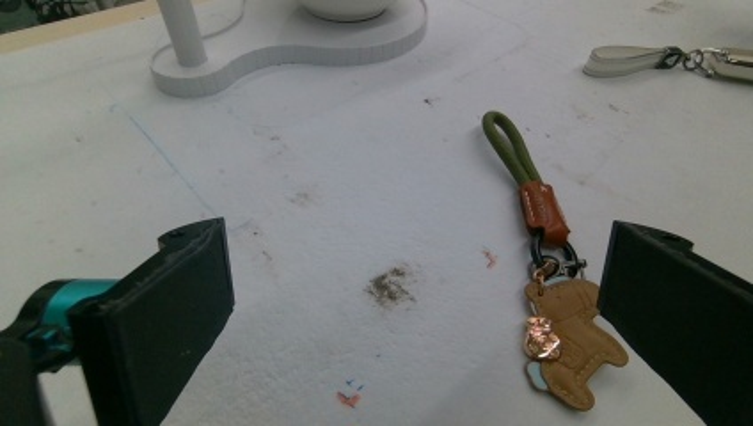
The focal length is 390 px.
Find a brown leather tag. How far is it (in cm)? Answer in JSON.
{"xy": [542, 213], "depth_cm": 20.6}
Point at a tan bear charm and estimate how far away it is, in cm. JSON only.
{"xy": [563, 300], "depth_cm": 17.8}
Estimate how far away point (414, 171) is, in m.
0.241
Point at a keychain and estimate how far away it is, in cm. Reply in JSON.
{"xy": [569, 347], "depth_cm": 16.7}
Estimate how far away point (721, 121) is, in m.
0.295
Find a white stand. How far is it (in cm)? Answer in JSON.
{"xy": [277, 36], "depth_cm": 31.0}
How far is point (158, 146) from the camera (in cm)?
24.2
